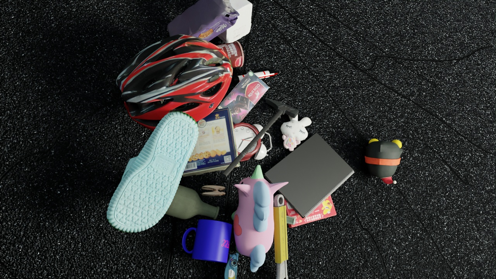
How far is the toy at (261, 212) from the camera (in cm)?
79.7
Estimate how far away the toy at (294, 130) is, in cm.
97.2
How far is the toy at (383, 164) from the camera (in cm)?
98.8
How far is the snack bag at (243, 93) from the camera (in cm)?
96.4
